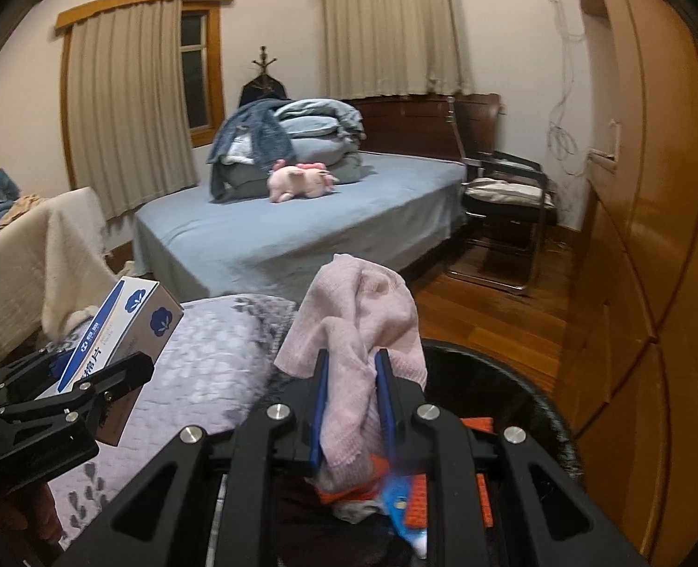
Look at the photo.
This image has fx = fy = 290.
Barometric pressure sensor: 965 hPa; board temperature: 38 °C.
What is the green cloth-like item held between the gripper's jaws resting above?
It's pink, not green; it's above a black bin.

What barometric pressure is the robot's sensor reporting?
965 hPa

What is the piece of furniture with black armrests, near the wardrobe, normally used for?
Sitting on

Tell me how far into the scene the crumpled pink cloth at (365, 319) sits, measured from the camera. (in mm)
139

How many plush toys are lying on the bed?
There is one plush toy on the bed.

